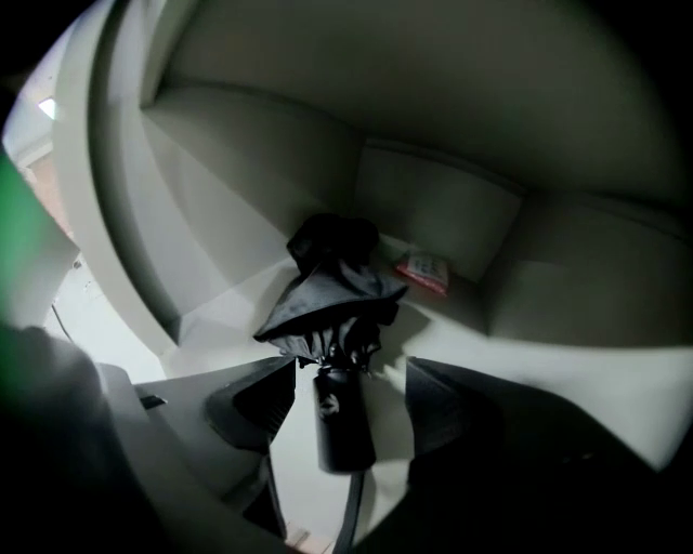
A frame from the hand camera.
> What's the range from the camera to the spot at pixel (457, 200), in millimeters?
260 millimeters
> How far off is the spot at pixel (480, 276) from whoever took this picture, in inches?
11.2 inches
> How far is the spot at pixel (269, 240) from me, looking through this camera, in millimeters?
207 millimeters
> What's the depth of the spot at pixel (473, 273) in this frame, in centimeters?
29.2 centimeters
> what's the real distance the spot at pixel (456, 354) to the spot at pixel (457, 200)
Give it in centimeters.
26.8 centimeters
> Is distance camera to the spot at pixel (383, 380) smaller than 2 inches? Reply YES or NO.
NO
